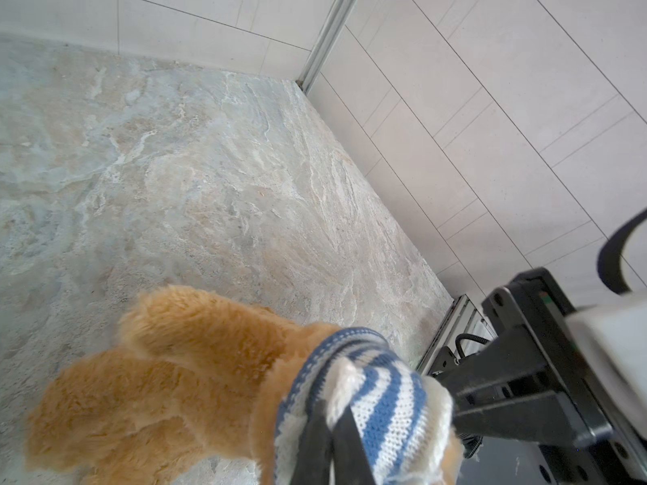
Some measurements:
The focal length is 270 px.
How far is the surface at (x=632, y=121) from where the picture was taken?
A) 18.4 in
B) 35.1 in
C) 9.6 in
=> A
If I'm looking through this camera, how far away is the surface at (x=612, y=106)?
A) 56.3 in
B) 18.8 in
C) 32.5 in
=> B
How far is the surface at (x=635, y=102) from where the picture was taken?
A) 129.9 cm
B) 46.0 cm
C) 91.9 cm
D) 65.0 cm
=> B
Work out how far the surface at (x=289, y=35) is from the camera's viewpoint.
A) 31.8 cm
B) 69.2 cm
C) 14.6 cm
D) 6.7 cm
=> B
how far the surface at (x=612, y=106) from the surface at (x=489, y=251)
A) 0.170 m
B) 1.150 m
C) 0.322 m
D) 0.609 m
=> C
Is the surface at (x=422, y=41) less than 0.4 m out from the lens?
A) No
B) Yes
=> A
